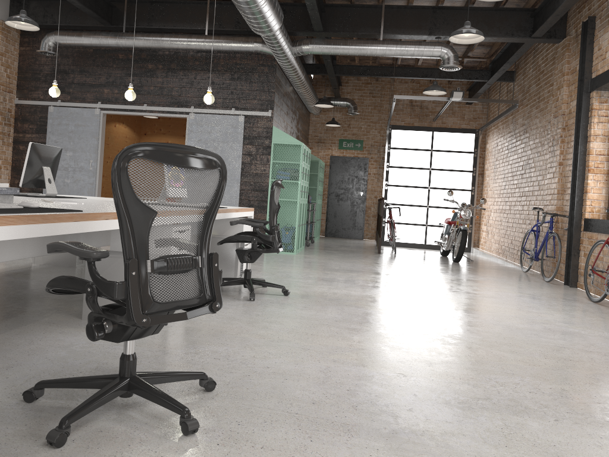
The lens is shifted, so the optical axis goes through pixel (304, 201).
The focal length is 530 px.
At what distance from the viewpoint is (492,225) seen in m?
11.7

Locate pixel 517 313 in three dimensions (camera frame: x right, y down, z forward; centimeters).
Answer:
(195, 102, 484)

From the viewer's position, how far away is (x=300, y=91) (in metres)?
10.6

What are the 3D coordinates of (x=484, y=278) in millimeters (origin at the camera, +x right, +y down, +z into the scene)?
(2467, 1052, 7201)

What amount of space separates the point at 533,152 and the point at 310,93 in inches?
177

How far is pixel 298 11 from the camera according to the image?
8.43 meters

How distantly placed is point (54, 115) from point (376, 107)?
762cm

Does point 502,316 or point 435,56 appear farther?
point 435,56

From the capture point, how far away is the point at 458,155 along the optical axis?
43.5 ft

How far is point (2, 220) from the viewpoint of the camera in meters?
1.97

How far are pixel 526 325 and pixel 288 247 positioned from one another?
4910 mm

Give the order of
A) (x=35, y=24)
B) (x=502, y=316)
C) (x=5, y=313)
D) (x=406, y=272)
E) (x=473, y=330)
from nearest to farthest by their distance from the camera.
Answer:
(x=5, y=313), (x=473, y=330), (x=502, y=316), (x=35, y=24), (x=406, y=272)

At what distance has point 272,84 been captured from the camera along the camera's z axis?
343 inches

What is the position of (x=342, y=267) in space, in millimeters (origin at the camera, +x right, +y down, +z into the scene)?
(529, 920, 7381)

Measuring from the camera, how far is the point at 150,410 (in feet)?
7.09

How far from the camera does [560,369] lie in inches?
124

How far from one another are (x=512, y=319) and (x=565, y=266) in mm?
3107

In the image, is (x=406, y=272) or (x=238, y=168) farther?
(x=238, y=168)

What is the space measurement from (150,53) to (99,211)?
22.5 feet

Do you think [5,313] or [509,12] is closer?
[5,313]

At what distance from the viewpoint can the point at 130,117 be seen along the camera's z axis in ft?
44.6

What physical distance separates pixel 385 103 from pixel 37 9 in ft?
26.4

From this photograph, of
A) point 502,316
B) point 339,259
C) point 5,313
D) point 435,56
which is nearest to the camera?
point 5,313
